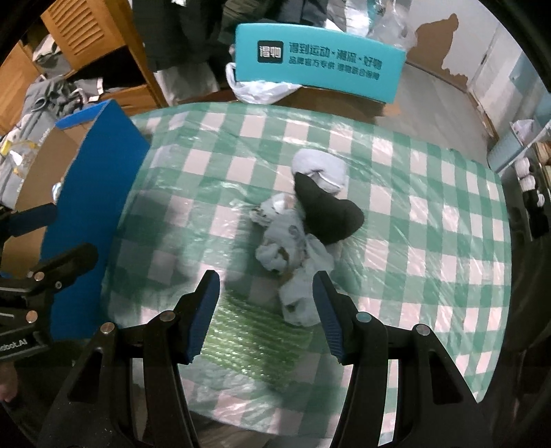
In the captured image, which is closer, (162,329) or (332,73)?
(162,329)

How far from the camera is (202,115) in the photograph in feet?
0.901

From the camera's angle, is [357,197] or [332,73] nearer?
[357,197]

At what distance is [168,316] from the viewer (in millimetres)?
74

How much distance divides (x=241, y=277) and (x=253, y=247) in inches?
1.39

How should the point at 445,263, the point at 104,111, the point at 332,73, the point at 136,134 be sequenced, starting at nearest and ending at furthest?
the point at 104,111, the point at 445,263, the point at 136,134, the point at 332,73

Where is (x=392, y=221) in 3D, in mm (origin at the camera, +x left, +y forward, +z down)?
(-155, 229, -2)

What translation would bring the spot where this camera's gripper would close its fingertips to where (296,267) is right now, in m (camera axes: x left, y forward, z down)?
(-0.026, 0.057, 0.004)

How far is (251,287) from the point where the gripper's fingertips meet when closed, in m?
0.096

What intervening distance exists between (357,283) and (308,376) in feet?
0.378

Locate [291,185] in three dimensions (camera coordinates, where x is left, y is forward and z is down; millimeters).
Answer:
(-29, 250, -45)

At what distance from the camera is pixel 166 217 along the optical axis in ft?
0.771

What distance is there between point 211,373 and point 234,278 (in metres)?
0.110

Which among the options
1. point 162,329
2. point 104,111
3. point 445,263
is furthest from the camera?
point 445,263

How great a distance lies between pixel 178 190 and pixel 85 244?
159 millimetres

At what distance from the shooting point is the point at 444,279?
0.645ft

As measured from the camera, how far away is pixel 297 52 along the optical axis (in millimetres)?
310

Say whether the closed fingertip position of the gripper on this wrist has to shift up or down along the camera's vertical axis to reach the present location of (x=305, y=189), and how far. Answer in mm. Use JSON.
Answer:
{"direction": "up", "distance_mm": 67}

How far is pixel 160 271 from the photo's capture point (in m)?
0.217

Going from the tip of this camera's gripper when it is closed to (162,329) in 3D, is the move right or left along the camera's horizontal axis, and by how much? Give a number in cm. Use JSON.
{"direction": "left", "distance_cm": 4.1}

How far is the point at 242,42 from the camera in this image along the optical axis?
1.011 ft

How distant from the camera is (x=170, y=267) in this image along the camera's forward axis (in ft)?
0.722

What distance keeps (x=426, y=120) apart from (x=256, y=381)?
1160 mm

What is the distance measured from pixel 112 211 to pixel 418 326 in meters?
0.323

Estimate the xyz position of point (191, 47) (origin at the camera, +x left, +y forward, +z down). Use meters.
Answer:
(0.187, 0.369, -0.438)

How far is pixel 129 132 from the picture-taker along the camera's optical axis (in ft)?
0.757

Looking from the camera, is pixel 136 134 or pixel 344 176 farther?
pixel 136 134
